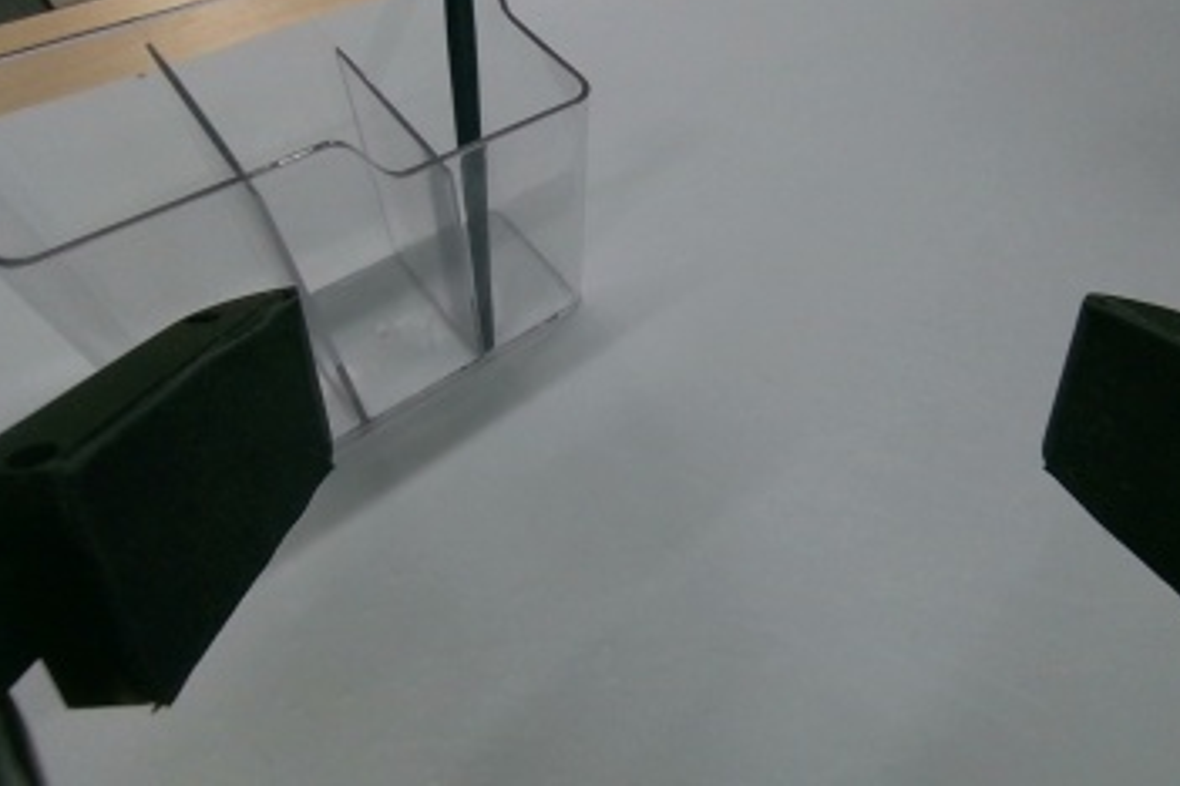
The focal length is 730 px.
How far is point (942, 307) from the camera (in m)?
0.27
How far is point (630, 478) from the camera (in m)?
0.22
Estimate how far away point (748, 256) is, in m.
0.28
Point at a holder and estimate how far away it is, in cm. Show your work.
Position in the image: (341, 206)
Opposite edges: (22, 293), (581, 134)
Size in the image = √((581 - 22)² + (293 - 134)²) = 581 px
Real size ≈ 12.1 cm
Depth = focal length · real size / size in the image = 730 · 12.1 / 581 = 15.2 cm
